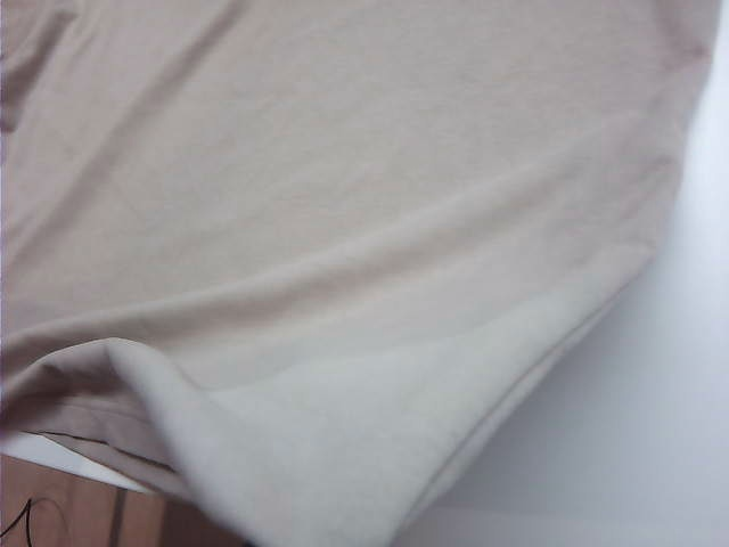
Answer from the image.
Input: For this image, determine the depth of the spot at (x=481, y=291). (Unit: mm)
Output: 225 millimeters
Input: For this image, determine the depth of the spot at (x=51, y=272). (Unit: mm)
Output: 369 millimeters
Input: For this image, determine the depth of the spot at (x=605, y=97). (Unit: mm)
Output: 221 millimeters
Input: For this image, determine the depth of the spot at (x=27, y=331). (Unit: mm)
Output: 327 millimeters
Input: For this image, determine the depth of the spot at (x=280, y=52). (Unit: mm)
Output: 317 millimeters
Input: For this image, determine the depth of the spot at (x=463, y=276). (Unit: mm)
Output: 230 millimeters
